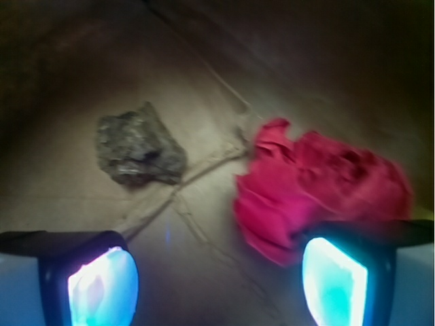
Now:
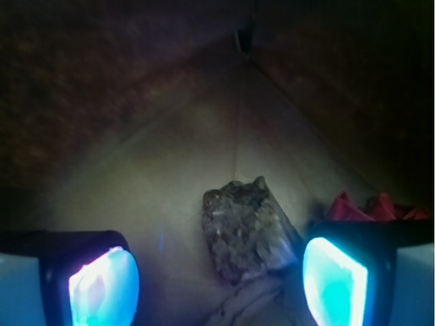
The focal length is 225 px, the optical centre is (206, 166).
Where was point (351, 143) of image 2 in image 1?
[239, 71]
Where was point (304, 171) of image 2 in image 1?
[196, 99]
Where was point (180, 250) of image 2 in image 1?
[94, 174]
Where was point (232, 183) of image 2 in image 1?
[129, 112]
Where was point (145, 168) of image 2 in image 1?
[62, 111]
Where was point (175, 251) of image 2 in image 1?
[90, 176]
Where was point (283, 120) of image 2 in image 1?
[178, 57]
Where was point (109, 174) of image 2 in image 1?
[33, 120]
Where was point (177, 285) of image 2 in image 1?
[93, 202]
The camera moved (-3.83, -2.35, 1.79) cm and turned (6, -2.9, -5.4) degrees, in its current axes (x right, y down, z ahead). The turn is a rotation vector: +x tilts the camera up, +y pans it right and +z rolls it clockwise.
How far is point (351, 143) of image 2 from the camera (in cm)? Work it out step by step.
Same point in image 1: (239, 71)
Lens distortion: small
Corrected for the turn = (239, 71) rotated by (-6, 2.9, 5.4) degrees = (257, 101)
Shift in x = 257 - 351 = -94 px
Pixels from centre = 257 - 206 = 51 px
Depth = (focal length * move right - pixels from centre * move ahead) / shift = (225 * (-3.83) - 51 * 1.79) / (-94) = (-861.75 - 91.29) / (-94) = -953.04 / (-94) = 10.1 cm
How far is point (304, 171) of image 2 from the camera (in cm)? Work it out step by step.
Same point in image 1: (196, 99)
Lens distortion: small
Corrected for the turn = (196, 99) rotated by (-6, 2.9, 5.4) degrees = (213, 124)
Shift in x = 213 - 304 = -91 px
Pixels from centre = 213 - 206 = 7 px
Depth = (focal length * move right - pixels from centre * move ahead) / shift = (225 * (-3.83) - 7 * 1.79) / (-91) = (-861.75 - 12.53) / (-91) = -874.28 / (-91) = 9.6 cm
